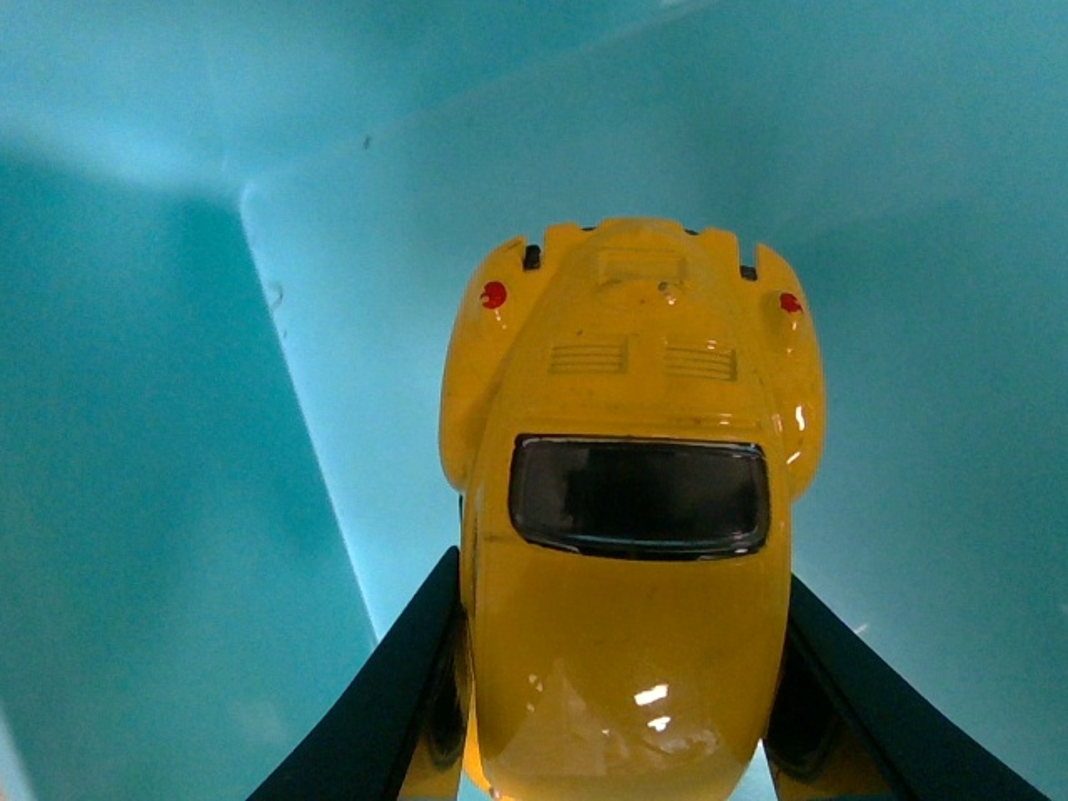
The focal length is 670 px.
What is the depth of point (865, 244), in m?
0.16
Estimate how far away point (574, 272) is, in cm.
7.5
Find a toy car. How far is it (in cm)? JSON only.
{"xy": [626, 503], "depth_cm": 6.7}
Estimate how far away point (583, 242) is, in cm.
7.7
